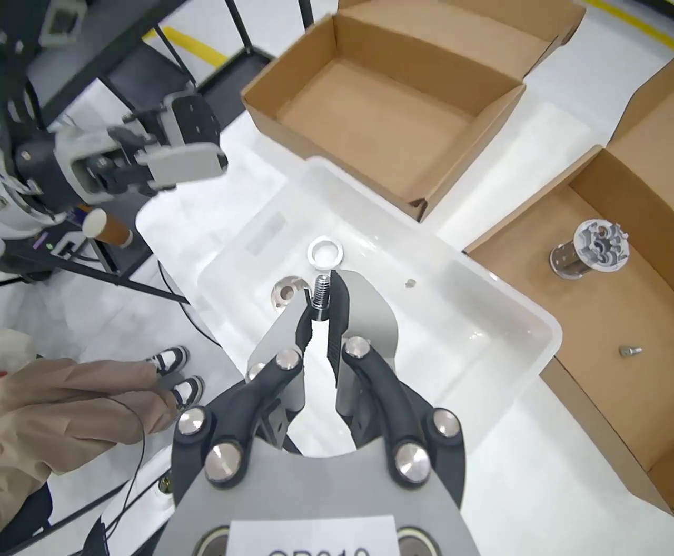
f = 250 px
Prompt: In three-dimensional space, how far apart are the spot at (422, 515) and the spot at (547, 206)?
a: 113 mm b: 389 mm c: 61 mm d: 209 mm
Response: b

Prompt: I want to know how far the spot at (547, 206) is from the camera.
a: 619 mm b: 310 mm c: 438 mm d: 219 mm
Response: b

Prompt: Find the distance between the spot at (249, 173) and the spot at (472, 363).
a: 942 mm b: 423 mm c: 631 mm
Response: b

